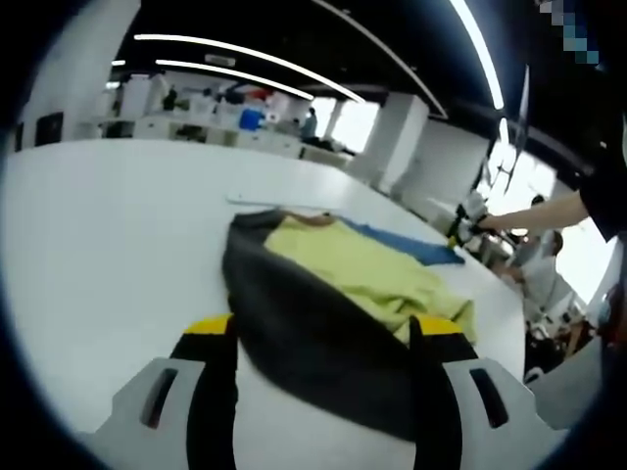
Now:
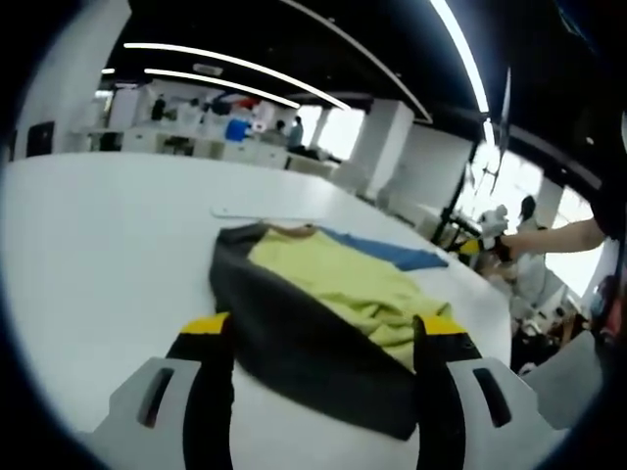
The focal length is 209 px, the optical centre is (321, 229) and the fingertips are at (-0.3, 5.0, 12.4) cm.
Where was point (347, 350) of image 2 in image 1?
[367, 346]
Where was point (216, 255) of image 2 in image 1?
[230, 241]
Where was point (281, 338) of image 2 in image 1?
[300, 332]
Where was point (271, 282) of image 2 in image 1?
[290, 271]
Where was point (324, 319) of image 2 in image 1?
[348, 313]
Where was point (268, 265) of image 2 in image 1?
[286, 254]
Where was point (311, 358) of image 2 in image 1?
[331, 356]
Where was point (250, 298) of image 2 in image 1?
[266, 287]
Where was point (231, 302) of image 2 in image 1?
[246, 291]
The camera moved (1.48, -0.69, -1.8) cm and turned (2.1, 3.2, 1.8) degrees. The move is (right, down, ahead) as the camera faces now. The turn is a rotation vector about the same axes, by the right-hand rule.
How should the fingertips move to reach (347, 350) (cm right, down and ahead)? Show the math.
In image 1: (367, 346)
Lens distortion: too large to triangulate
Estimated depth ≈ 18.4 cm
Right of the camera ≈ 2.6 cm
Down from the camera ≈ 12.1 cm
From the fingertips = (right, down, depth) − fingertips = (2.6, 12.1, 18.4) − (-0.3, 5.0, 12.4) = (2.9, 7.1, 6.0) cm
Between the fingers? no
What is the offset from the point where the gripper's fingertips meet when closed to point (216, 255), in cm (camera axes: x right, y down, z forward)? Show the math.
In image 1: (230, 241)
Lens distortion: small
With the camera's turn undone = (230, 241) rotated by (-2.1, -3.2, -1.8) degrees = (216, 252)
Disparity in y = 252 − 255 = -3 px, too small to triangulate
Estimated depth ≈ 25.6 cm
Right of the camera ≈ -14.4 cm
Down from the camera ≈ 3.4 cm
From the fingertips = (right, down, depth) − fingertips = (-14.4, 3.4, 25.6) − (-0.3, 5.0, 12.4) = (-14.1, -1.6, 13.2) cm
Between the fingers? no
